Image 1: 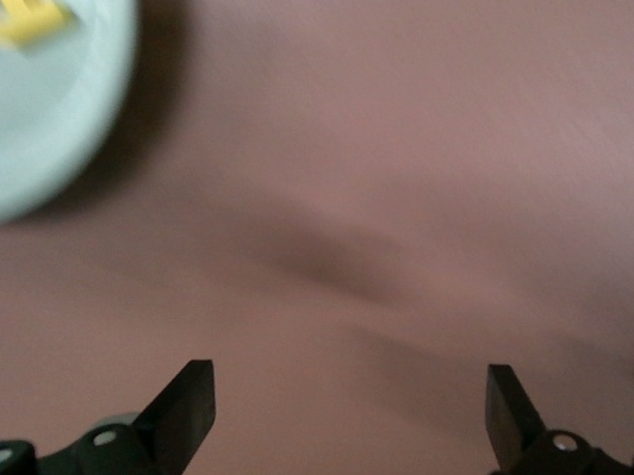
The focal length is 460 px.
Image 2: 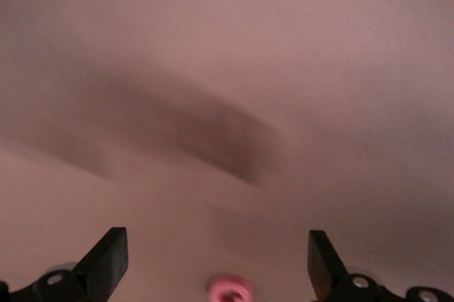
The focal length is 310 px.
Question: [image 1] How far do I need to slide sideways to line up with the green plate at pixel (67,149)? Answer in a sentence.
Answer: I need to move sideways to line up with the green plate at pixel (67,149), and the move is 11.7 centimeters to the left.

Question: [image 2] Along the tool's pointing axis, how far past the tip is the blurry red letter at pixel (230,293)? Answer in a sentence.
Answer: Moving straight along its axis, the tool tip reaches the level of the blurry red letter at pixel (230,293) after 7.6 centimeters.

